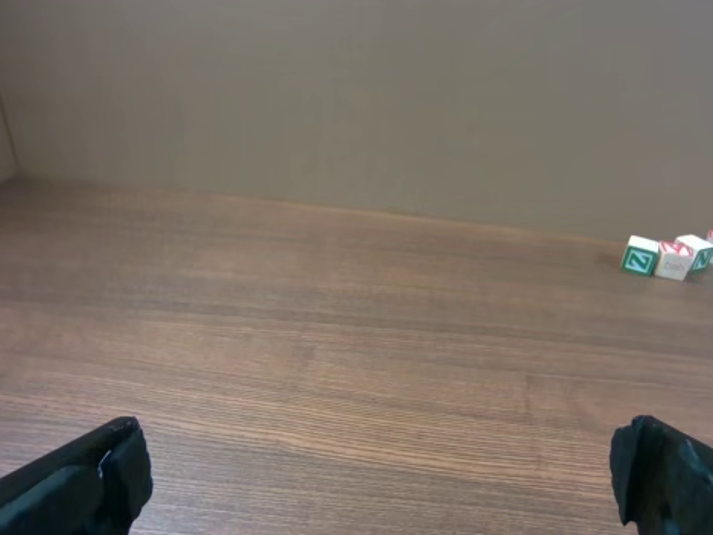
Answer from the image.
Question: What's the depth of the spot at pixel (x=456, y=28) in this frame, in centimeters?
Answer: 51.7

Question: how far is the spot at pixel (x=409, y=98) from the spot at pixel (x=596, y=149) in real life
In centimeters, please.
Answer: 22.5

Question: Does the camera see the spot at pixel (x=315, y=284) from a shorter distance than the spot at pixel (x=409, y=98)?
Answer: yep

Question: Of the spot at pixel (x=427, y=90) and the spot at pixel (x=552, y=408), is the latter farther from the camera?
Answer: nope

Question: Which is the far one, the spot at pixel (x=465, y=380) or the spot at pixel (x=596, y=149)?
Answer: spot at pixel (x=596, y=149)

